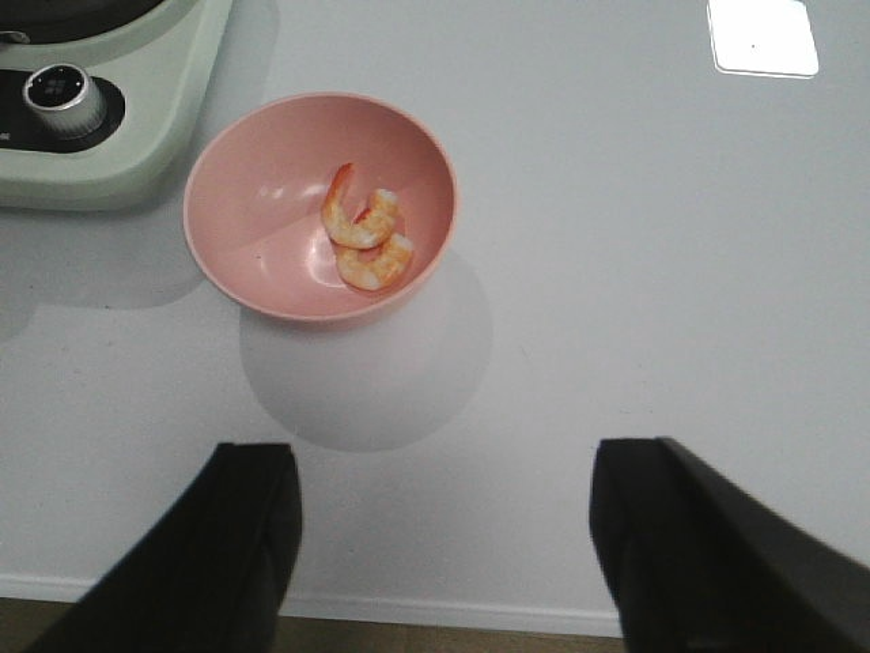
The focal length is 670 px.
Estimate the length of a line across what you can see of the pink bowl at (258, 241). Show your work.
Real size ≈ 13.1 cm
Edges: (184, 209), (454, 209)
Apparent size = 454 - 184 = 270 px
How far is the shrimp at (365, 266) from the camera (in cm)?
36.6
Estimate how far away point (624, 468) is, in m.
0.100
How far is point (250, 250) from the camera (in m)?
0.362
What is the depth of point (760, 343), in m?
0.367
